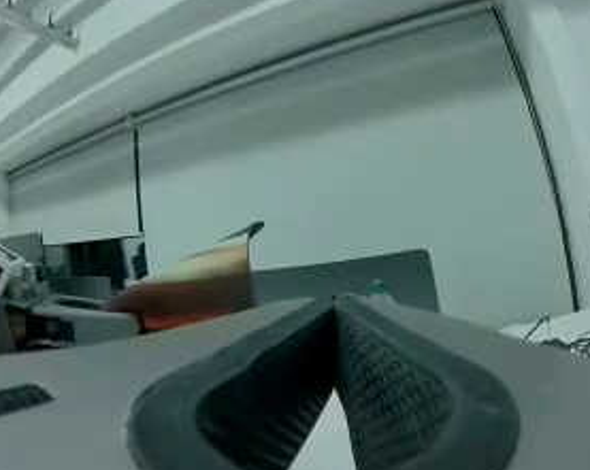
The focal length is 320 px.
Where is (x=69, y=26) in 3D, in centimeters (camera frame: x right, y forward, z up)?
(-96.8, 101.0, 77.5)

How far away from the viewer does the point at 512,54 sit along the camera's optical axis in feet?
2.660

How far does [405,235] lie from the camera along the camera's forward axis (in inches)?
41.53

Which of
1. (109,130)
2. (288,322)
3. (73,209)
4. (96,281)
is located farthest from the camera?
(73,209)

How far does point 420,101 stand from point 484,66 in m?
0.257

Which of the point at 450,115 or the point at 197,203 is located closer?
the point at 450,115

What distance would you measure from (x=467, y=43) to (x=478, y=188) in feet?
1.682

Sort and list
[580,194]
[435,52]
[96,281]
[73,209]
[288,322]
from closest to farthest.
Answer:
[288,322], [580,194], [435,52], [96,281], [73,209]

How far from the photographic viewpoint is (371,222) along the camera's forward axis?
1098 millimetres

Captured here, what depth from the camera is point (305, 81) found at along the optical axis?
3.734 ft

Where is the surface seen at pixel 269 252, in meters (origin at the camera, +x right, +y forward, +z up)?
(-0.099, 1.280, -0.067)

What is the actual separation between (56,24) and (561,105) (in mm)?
1836

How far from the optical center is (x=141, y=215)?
5.164 feet

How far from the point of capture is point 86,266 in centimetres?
186.1

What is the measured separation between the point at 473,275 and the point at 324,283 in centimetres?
49.6

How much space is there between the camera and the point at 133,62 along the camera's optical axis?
4.304ft

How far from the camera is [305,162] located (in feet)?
3.853

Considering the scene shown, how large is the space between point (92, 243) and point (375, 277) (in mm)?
1682

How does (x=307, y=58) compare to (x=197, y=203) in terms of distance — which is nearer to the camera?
(x=307, y=58)

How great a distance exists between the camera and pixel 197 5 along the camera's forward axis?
3.358 feet

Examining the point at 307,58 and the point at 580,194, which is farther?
the point at 307,58

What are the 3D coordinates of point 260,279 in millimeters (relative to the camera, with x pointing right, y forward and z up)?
(-101, 993, -134)

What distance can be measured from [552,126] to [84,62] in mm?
1972
